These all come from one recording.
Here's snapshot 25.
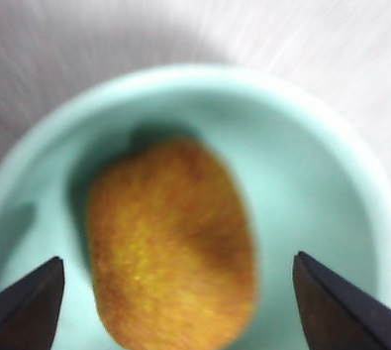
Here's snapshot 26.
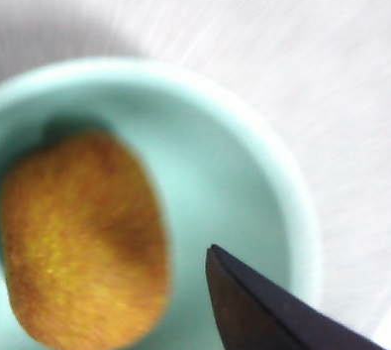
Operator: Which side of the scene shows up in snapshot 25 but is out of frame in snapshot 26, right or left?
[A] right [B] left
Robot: [B]
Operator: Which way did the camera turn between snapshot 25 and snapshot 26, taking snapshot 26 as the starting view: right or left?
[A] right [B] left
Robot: [B]
